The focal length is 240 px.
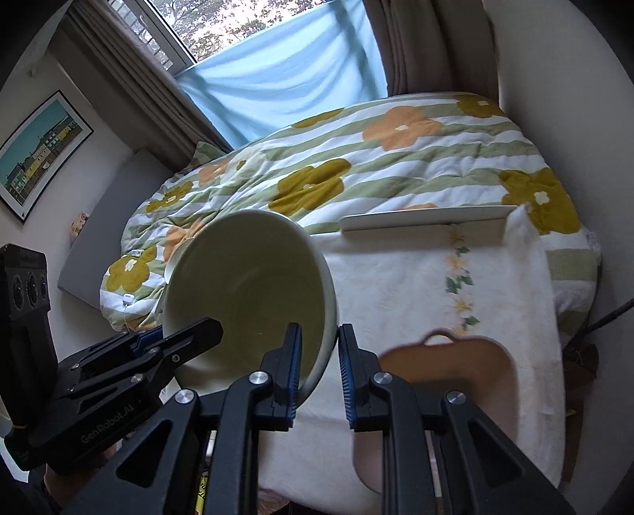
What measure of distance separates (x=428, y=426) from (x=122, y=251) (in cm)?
142.2

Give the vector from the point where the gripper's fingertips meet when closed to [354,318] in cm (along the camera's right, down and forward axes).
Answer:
(4.4, 2.3, 16.3)

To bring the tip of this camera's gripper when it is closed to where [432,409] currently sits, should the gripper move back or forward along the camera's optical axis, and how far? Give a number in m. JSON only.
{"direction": "back", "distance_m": 0.066}

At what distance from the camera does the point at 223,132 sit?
1322 millimetres

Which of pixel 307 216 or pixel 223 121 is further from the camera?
pixel 223 121

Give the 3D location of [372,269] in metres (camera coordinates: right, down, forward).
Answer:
(0.072, 0.000, 0.315)

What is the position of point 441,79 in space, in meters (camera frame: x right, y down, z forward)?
(0.586, -0.904, 0.770)

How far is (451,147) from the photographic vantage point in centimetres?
59.9

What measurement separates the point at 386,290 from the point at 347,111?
36.22 inches

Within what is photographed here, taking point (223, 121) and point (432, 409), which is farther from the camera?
point (223, 121)

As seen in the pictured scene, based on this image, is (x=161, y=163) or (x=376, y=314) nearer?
(x=376, y=314)

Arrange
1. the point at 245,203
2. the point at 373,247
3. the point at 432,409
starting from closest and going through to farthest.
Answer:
the point at 432,409
the point at 373,247
the point at 245,203

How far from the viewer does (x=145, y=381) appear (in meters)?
0.083

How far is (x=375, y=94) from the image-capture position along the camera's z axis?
1.061 m

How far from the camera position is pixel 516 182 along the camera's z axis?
0.455 meters

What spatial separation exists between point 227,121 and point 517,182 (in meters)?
1.522

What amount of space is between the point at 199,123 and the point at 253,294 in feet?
5.111

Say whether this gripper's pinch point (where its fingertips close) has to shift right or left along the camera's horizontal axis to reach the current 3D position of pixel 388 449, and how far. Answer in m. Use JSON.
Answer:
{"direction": "right", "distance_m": 0.017}

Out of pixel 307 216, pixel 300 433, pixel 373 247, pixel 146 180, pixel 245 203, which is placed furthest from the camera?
pixel 146 180

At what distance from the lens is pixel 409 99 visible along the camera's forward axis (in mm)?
776

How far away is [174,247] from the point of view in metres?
0.917

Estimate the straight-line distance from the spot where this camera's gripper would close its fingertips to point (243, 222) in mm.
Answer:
79

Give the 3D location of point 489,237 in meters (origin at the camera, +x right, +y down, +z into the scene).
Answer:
(0.225, -0.042, 0.260)

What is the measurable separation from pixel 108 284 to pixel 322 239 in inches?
40.73

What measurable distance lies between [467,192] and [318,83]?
3.402 ft

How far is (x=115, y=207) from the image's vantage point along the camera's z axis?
3.277ft

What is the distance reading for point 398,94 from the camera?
0.908 metres
